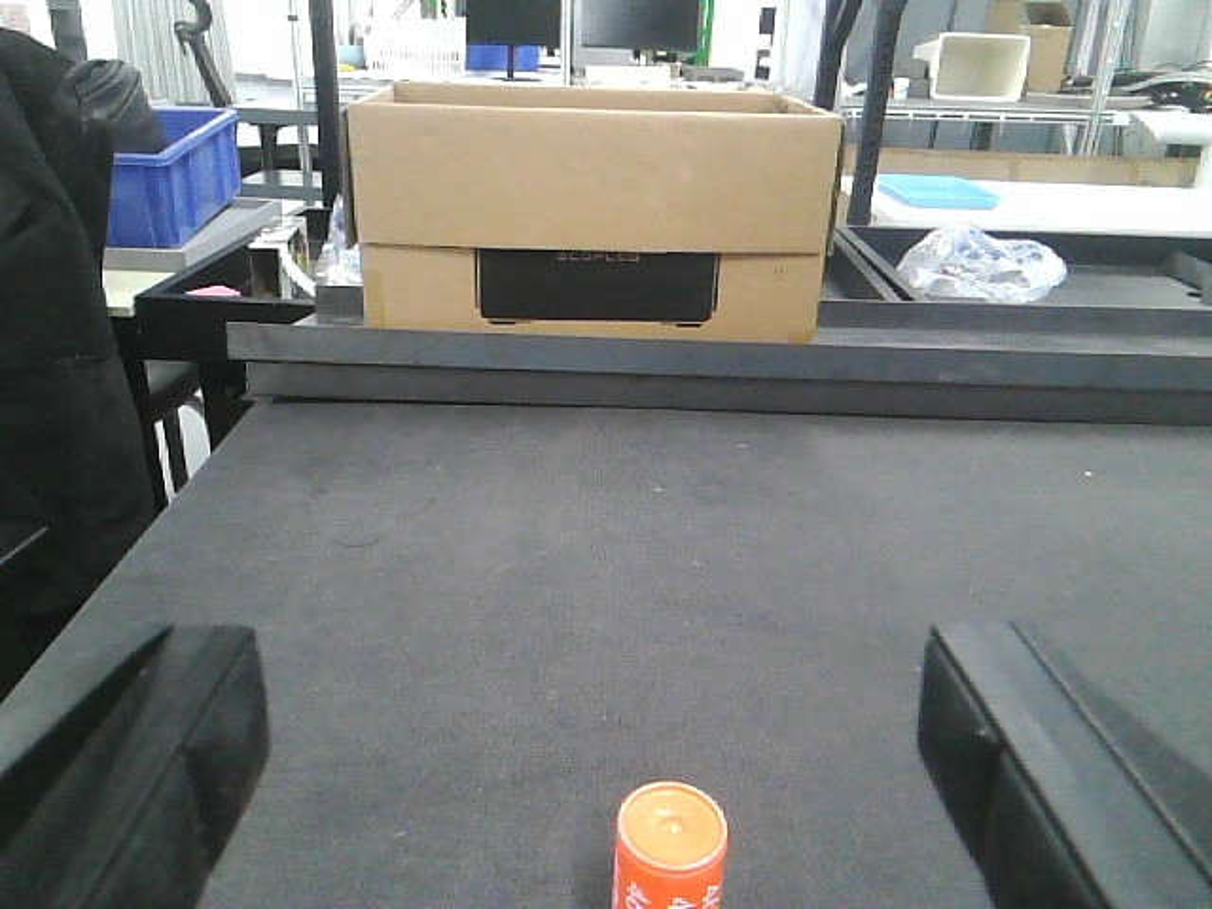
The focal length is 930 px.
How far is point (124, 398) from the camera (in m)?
1.041
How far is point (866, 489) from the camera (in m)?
0.797
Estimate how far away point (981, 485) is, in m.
0.813
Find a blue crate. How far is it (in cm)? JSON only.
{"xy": [165, 194], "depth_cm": 136.2}
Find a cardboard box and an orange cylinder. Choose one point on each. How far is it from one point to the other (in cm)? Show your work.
Cardboard box: pixel (616, 213), depth ≈ 86.3 cm
Orange cylinder: pixel (671, 843), depth ≈ 36.9 cm
Difference in the image plane ≈ 35.5 cm
Depth difference = 86.3 - 36.9 = 49.4 cm
Straight-line distance = √(difference in the image plane² + depth difference²) = √(35.5² + 49.4²) = 60.8 cm
